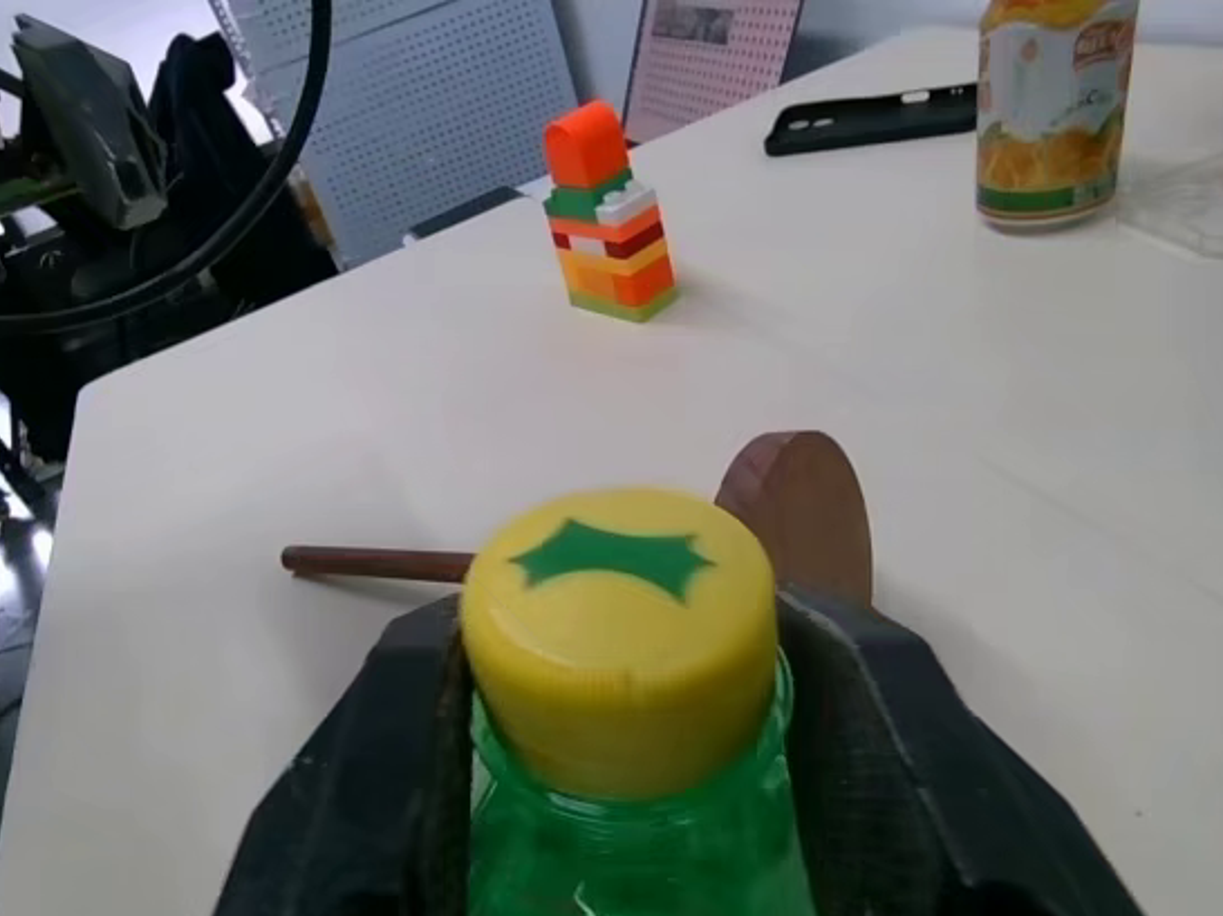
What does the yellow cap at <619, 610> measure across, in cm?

2.7 centimeters

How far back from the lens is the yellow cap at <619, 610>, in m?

0.076 meters

